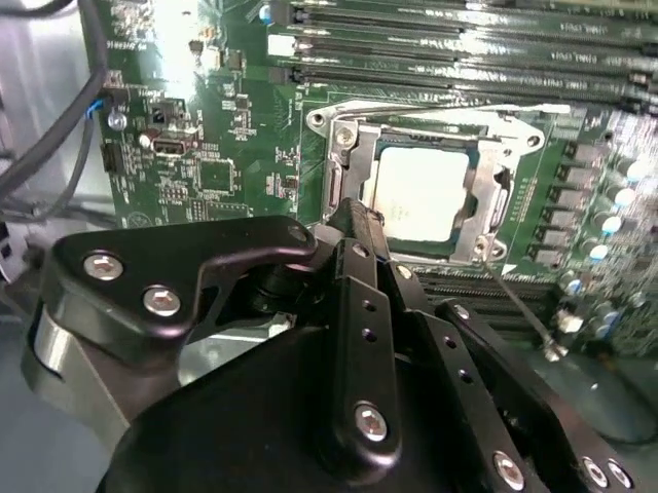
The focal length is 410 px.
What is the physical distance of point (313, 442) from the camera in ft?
0.207

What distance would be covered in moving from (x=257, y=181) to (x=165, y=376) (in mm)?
132

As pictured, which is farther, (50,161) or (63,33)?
(50,161)

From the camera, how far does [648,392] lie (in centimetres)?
21.2

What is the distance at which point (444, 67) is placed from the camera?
0.163m

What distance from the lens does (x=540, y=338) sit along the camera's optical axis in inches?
8.68

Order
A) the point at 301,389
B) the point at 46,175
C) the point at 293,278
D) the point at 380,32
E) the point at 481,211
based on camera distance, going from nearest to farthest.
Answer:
the point at 301,389, the point at 293,278, the point at 380,32, the point at 481,211, the point at 46,175

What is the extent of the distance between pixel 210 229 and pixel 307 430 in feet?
0.166

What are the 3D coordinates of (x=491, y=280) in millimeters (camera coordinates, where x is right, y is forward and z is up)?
(86, 213, -19)

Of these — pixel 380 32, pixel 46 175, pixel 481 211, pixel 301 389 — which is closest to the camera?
pixel 301 389

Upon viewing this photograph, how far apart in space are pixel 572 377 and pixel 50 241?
0.302 m

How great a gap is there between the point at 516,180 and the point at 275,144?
0.111m

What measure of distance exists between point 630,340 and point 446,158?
163mm

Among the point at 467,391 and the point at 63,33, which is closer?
the point at 467,391

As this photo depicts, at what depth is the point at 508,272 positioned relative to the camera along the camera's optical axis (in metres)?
0.211

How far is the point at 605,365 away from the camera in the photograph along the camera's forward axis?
231 millimetres

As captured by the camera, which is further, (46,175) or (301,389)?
(46,175)

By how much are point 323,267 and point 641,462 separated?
18.2 cm

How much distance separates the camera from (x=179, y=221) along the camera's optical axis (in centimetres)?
20.2

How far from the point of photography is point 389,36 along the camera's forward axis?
0.157 metres

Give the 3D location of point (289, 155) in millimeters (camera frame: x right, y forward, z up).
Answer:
(-17, 184, 40)

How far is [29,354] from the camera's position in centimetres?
7.5

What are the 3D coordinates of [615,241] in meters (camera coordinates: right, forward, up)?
(0.143, 0.200, 0.001)
